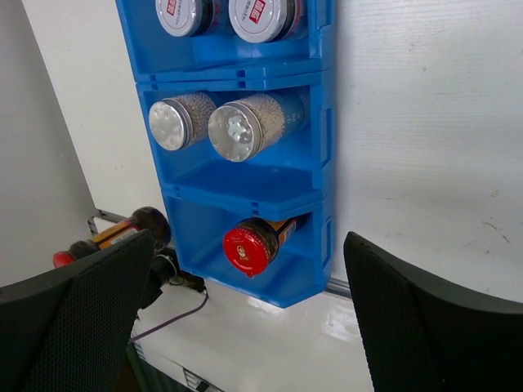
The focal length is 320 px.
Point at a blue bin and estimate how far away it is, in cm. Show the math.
Pixel: (162, 57)
Edge pixels: (126, 41), (333, 41)
Size in pixels = 333 - 126 = 207 px
True size: about 25.1 cm
Distance = focal length * true size / size in pixels = 320 * 25.1 / 207 = 38.8 cm
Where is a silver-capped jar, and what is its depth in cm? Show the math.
Pixel: (246, 126)
Edge pixels: (253, 95), (268, 146)
Size in pixels = sqrt((268 - 253)^2 + (146 - 95)^2) = 53 px
True size: about 5.4 cm
Distance = focal length * true size / size in pixels = 320 * 5.4 / 53 = 32.6 cm
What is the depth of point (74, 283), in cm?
8.7
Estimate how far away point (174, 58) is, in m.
0.442
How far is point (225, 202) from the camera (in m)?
0.419
